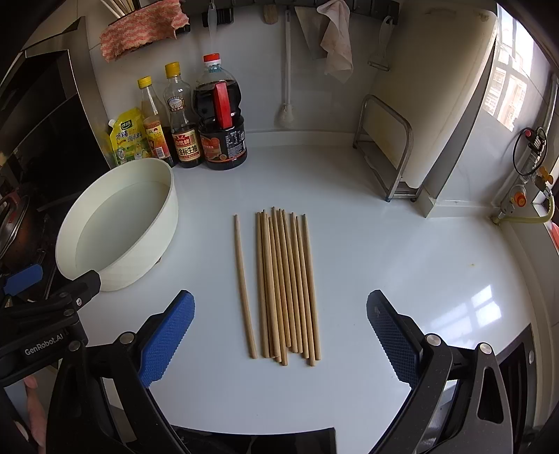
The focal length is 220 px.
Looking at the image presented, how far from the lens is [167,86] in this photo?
0.313 m

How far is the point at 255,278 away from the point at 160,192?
266 millimetres

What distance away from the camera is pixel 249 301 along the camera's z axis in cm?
28.1

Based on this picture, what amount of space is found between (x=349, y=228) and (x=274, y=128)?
0.321 metres

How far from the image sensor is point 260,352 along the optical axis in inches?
9.48

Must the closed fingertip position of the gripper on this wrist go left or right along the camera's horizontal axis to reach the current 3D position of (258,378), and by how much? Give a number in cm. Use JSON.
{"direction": "left", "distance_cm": 2.9}

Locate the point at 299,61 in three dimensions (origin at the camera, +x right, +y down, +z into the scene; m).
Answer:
(0.041, -0.383, 0.348)

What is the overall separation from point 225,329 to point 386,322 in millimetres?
226

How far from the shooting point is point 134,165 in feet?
1.223

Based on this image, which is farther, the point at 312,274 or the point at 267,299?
the point at 312,274

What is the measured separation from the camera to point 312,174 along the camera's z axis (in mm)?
446

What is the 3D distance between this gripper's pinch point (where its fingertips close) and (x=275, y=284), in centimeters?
16.7

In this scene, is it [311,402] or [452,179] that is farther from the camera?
[452,179]

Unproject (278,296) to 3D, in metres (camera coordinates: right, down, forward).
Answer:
(-0.003, 0.078, 0.282)

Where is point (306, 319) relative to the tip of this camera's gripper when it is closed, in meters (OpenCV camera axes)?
(0.032, 0.069, 0.135)

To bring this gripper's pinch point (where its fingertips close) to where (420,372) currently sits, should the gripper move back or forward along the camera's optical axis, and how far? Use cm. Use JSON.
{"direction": "back", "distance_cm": 7.4}

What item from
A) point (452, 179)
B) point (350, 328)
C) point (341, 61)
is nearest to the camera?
point (350, 328)

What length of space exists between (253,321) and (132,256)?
7.37 inches

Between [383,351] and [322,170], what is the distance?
1.226 ft

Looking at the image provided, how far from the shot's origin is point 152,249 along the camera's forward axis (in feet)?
0.902

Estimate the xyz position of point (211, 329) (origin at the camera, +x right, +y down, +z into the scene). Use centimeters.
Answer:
(-9.2, 12.2, 25.6)

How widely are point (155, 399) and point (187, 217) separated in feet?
1.032

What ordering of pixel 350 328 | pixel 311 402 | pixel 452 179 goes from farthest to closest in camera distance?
pixel 452 179
pixel 350 328
pixel 311 402

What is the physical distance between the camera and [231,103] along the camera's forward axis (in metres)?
0.349

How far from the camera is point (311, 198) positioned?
399 mm

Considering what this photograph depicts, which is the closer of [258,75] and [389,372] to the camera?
[389,372]

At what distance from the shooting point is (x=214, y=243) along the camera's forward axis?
1.113ft
